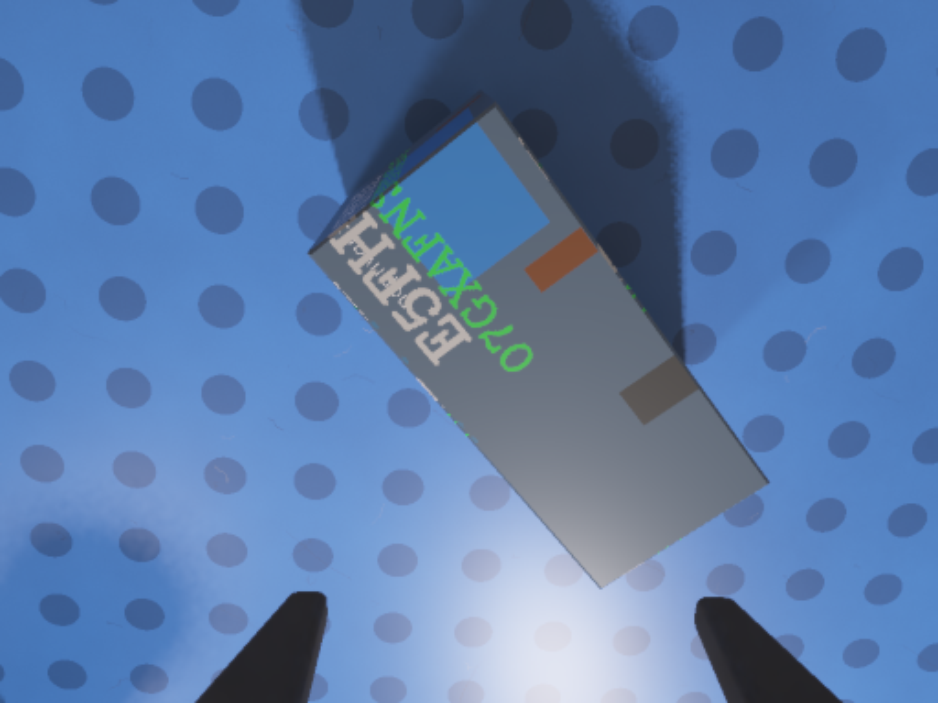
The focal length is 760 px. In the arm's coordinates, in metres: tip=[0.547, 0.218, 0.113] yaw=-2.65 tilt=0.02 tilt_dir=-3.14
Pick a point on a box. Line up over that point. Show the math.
Box: at (534, 343)
Where the gripper would land: (485, 392)
Offset right in the image ≈ 0.012 m
Offset up in the image ≈ 0.013 m
Image right, in the arm's axes = (cos(yaw), sin(yaw)) = (cos(-2.65), sin(-2.65)) = (-0.882, -0.472)
Image up, in the arm's axes = (-sin(yaw), cos(yaw)) = (0.472, -0.882)
Move = offset right × image right + offset up × image up = 0.012 × (-0.882, -0.472) + 0.013 × (0.472, -0.882) = (-0.004, -0.017) m
Goal = tip + move = (0.547, 0.218) + (-0.004, -0.017) = (0.543, 0.201) m
Distance to move = √((-0.004)² + (-0.017)²) = 0.017 m
Lined up already (within 0.02 m)? 0.017 < 0.02, so yes
